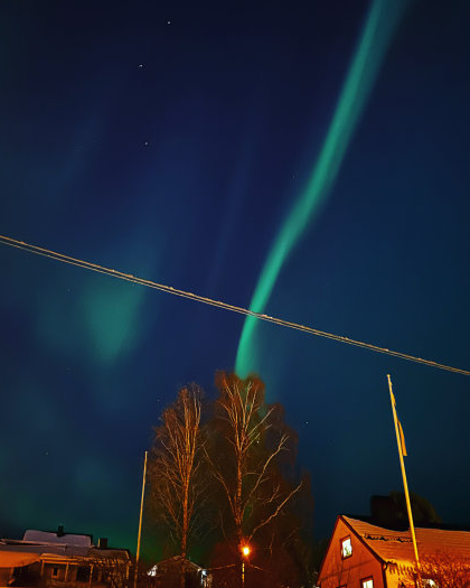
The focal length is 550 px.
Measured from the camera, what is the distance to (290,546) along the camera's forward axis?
30015mm

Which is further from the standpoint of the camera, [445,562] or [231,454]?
[231,454]

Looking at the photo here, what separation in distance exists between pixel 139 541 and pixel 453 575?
18179 millimetres

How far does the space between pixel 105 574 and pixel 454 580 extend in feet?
49.6

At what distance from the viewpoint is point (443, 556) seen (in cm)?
2146

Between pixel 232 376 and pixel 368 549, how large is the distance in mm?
10735

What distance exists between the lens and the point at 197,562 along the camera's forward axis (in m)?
34.9

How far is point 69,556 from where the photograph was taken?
43.4 metres

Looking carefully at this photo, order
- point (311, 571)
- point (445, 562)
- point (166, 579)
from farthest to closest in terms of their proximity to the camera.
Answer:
point (311, 571) > point (166, 579) > point (445, 562)

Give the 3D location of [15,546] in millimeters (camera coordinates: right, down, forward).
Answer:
(-19121, 22027, 46564)

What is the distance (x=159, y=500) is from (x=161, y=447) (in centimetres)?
251

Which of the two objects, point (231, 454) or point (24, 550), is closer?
point (231, 454)

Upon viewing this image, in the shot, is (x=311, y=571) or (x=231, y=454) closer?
(x=231, y=454)

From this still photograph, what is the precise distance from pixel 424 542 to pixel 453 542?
2.09 metres

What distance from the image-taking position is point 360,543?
28019mm

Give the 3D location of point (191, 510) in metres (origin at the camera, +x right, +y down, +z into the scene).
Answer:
(-2.01, 10.09, 25.25)

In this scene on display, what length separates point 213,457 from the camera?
92.4ft

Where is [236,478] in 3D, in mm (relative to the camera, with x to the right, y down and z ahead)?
(57, 8678, 25485)

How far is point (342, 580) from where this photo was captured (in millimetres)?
29854

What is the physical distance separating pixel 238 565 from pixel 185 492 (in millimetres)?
4160

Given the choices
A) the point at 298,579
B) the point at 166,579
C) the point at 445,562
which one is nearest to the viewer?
the point at 445,562

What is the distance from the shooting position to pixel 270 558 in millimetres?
24876

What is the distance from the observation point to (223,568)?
76.8 feet
